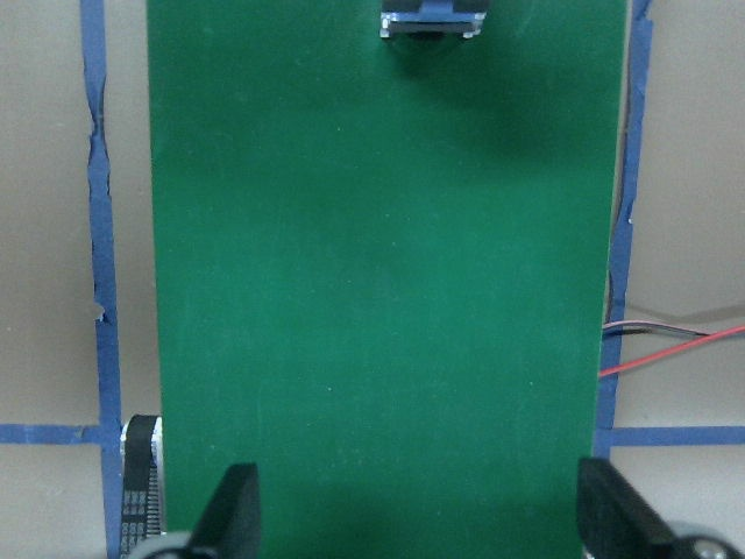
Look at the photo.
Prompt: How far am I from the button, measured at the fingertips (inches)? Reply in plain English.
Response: The gap is 5.3 in.

